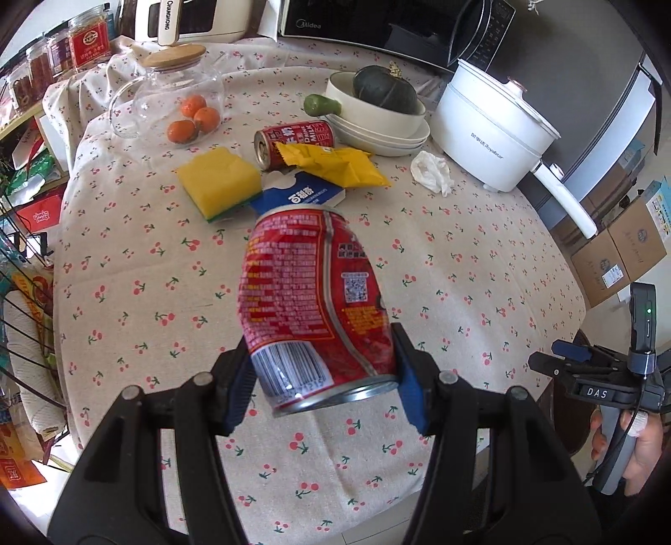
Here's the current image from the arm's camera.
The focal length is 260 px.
[request] what is the distance from camera to the counter @ (461, 260) minus the distance to the point at (298, 434)
[A] 8.0cm
[B] 11.2cm
[reply] B
[request] Distance of the dented red can @ (315, 306) from the lens?
[A] 20.0cm
[B] 1.9cm
[C] 4.2cm
[D] 9.2cm
[reply] D
[request] what depth is the point at (144, 233) at
[A] 41.0cm
[B] 80.0cm
[C] 156.1cm
[D] 21.0cm
[reply] D
[request] what is distance of the point at (371, 321) to the camera
[A] 9.7cm
[B] 16.8cm
[reply] A
[request] Which is closer to where the photo was taken from, the point at (147, 335) or the point at (529, 309)?
[A] the point at (529, 309)
[B] the point at (147, 335)
[reply] B
[request] camera to the point at (433, 128) distance pls
[A] 184.2cm
[B] 39.5cm
[C] 85.3cm
[D] 397.9cm
[reply] B
[request] Measure how far the dented red can @ (315, 306) and the point at (188, 96) are from each other.
[A] 38.3cm
[B] 16.1cm
[C] 24.8cm
[reply] A
[request] how far the point at (529, 309) from the counter @ (461, 260)
[A] 12.7cm
[B] 51.7cm
[C] 25.7cm
[D] 6.3cm
[reply] A
